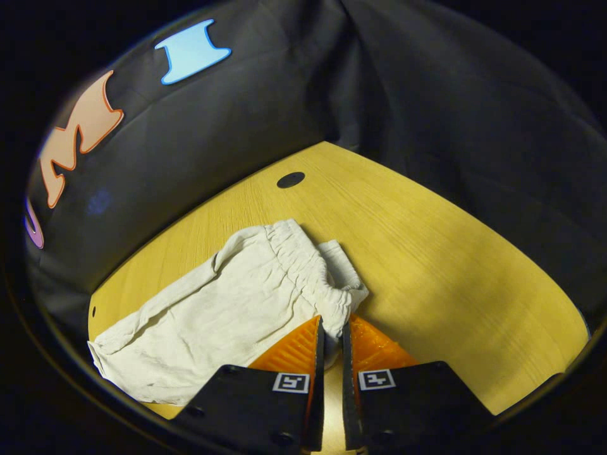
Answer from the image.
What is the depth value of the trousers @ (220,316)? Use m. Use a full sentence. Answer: The z-distance from the camera to the trousers @ (220,316) is 0.180 metres.
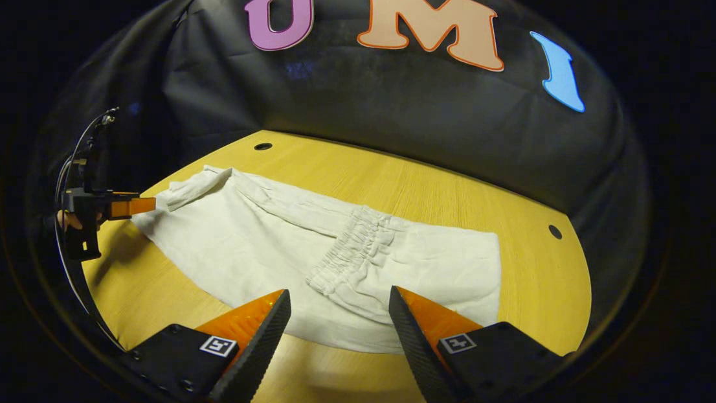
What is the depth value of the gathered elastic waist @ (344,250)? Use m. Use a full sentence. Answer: The z-distance from the camera to the gathered elastic waist @ (344,250) is 0.231 metres.
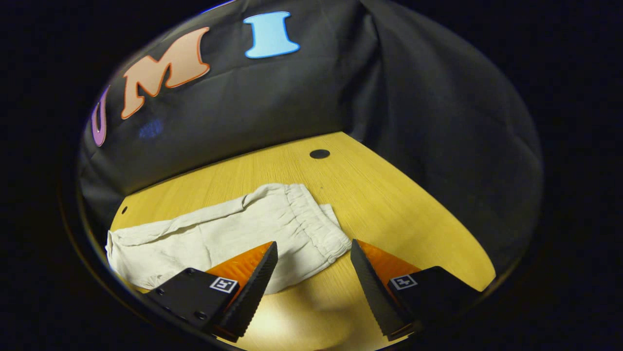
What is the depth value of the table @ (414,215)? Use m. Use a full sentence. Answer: The z-distance from the camera to the table @ (414,215) is 0.228 metres.
